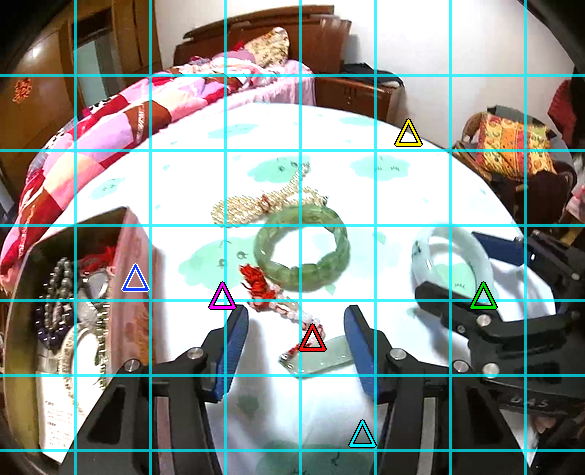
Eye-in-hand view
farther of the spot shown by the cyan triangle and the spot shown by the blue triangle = the spot shown by the blue triangle
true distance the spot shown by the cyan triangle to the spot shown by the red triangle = 6.4 centimeters
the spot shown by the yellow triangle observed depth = 142.5 centimeters
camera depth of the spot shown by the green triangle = 11.2 centimeters
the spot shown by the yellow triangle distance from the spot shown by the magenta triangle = 187.1 centimeters
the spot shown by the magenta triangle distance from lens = 13.7 centimeters
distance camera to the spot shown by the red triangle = 12.1 centimeters
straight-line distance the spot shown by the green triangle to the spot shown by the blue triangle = 22.9 centimeters
